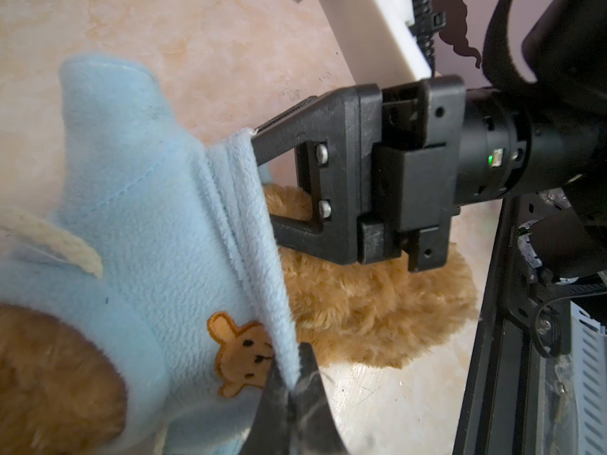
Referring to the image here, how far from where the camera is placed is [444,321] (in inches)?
4.40

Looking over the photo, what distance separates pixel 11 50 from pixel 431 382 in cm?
49.1

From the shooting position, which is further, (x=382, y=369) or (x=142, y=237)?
(x=382, y=369)

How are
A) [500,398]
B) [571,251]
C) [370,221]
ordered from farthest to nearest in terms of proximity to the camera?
1. [571,251]
2. [500,398]
3. [370,221]

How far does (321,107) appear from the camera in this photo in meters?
0.09

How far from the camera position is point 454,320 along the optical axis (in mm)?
111

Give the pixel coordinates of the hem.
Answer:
(238, 204)

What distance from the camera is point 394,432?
0.20 metres

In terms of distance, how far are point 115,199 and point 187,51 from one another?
12.08 inches

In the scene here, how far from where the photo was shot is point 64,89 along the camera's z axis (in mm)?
79

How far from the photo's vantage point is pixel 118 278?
0.08m

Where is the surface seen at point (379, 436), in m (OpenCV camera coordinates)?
(0.054, 0.141, 0.194)

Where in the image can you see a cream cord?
(60, 240)

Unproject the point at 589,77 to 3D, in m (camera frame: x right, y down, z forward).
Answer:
(0.109, -0.054, 0.100)

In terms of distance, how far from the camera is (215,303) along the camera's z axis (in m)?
0.09

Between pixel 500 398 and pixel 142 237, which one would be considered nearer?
pixel 142 237

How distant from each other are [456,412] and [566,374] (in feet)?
0.42

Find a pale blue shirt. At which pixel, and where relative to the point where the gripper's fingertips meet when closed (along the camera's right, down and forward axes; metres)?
(142, 237), offset (-0.049, -0.044, -0.013)

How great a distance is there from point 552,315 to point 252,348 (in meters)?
0.33

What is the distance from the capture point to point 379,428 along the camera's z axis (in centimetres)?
19.6
